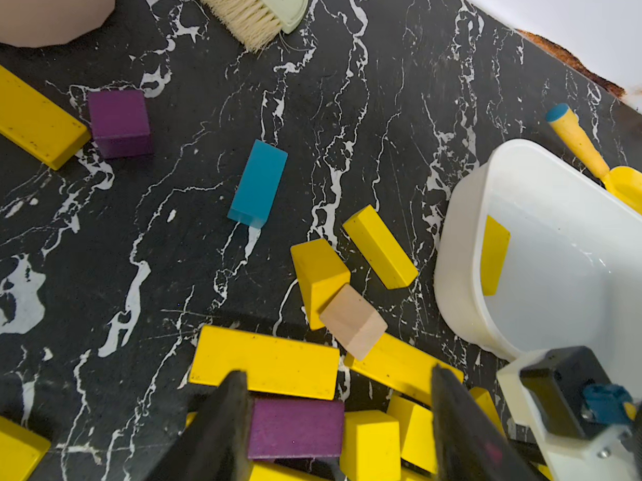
<question>Say how the jaws should travel, in their own frame, to arrive at the purple block located at [119, 117]. [inches] Round it.</question>
<answer>left by 5, up by 1, forward by 6</answer>
<question>By how much should the gripper move forward to bring its tips level with the yellow cube located at [371, 452]? [inches] Round it.</question>
<answer>2</answer>
<question>In this wrist-cam shot, should you move up or down to point straight at the yellow cube located at [371, 452]?</question>
<answer>down</answer>
